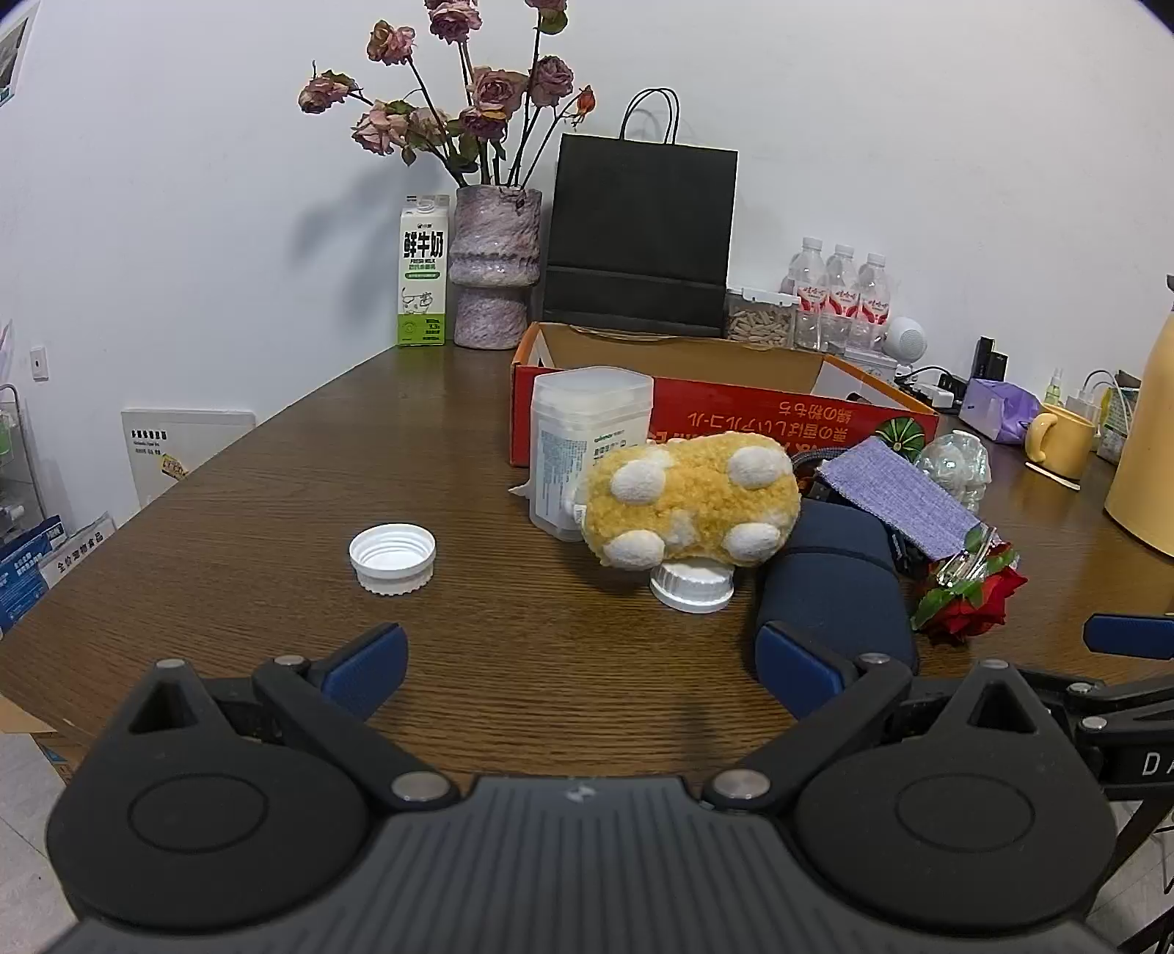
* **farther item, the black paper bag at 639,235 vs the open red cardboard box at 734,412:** The black paper bag.
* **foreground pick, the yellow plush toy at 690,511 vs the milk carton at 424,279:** The yellow plush toy.
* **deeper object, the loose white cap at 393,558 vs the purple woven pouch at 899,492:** The purple woven pouch.
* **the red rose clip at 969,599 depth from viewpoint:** 8.3 in.
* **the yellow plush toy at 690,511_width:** 2.1 in.
